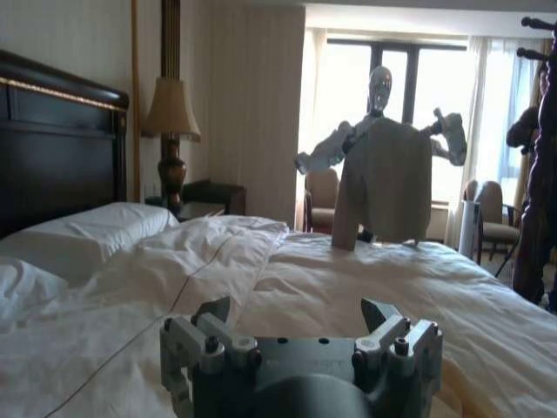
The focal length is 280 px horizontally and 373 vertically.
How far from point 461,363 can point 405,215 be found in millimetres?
866

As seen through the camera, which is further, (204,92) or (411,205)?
(204,92)

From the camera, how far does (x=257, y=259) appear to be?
114.5 centimetres

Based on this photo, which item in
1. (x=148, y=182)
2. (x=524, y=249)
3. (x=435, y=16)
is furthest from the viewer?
(x=435, y=16)

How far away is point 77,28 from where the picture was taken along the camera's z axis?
1.499 meters

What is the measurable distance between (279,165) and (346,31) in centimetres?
212.2

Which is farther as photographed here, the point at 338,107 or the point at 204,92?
the point at 338,107

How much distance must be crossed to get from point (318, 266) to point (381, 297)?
12.81 inches

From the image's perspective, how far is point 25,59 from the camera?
3.888 feet

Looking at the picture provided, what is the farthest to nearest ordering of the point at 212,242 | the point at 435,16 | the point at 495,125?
1. the point at 495,125
2. the point at 435,16
3. the point at 212,242

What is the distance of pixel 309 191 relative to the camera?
153.28 inches

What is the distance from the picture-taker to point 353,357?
0.125 m

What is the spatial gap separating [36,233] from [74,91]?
646 mm

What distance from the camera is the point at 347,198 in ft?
5.009

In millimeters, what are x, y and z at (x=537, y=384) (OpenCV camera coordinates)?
(574, 291, 633)

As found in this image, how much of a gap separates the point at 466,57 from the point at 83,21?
4.866 m

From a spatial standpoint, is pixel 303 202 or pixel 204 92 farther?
pixel 303 202

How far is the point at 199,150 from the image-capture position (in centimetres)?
327.4

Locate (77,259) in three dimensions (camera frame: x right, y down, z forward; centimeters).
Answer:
(-75.9, 13.3, 103.9)

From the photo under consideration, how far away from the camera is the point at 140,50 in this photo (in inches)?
81.39

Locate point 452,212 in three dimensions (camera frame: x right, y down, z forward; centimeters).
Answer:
(263.0, 1.0, 433.8)

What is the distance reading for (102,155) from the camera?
1.694 meters

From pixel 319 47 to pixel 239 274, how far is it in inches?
158.73
